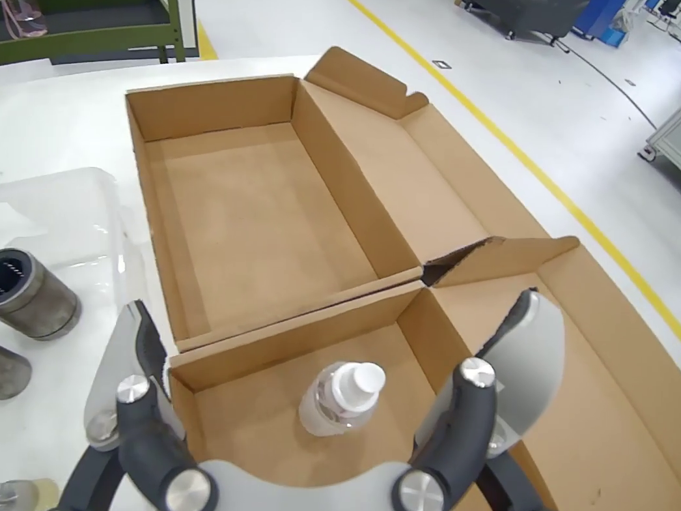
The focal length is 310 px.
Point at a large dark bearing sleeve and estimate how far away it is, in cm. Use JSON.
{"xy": [24, 295], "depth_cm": 21.4}
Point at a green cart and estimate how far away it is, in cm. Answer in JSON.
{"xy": [50, 14], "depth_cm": 87.1}
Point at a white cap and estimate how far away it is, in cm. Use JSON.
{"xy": [342, 399], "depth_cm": 16.1}
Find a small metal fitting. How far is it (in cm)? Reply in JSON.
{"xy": [11, 499], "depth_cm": 17.3}
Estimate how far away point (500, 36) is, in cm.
241.6
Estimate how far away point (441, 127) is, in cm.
48.4
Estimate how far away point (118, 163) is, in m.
0.374
